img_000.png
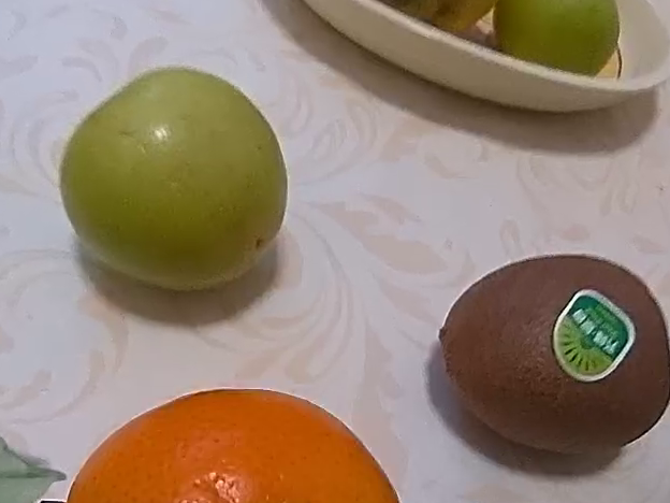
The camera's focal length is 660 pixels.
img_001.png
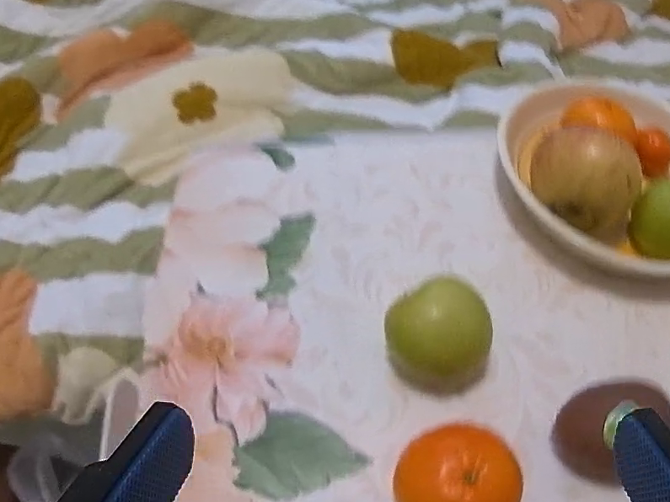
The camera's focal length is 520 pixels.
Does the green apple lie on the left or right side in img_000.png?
left
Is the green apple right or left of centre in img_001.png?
right
